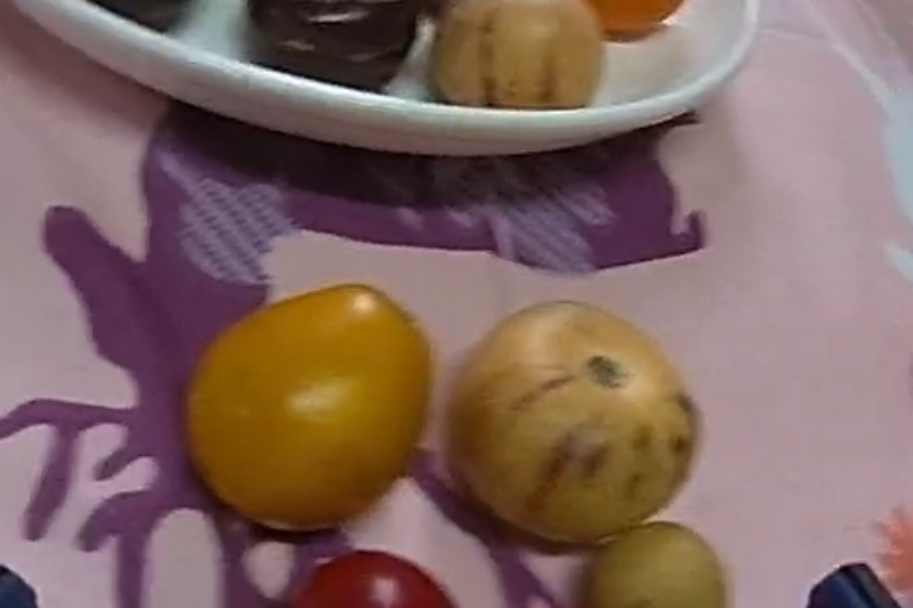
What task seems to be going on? The gripper seems to be picking up fruit from the table, perhaps to put it on the white plate.
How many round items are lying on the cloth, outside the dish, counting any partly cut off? There are four round items on the cloth.
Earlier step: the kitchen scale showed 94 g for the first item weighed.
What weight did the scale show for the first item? 94 g
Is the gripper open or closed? It is open.
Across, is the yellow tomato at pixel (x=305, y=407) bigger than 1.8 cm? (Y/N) Y
